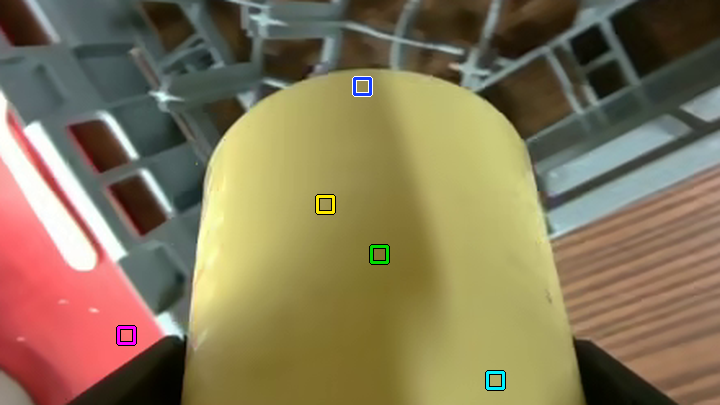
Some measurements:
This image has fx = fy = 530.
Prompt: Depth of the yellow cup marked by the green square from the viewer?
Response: 7.3 cm

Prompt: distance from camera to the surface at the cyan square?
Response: 6.9 cm

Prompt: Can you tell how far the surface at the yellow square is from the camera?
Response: 7.8 cm

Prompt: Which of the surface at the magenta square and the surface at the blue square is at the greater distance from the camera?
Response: the surface at the magenta square

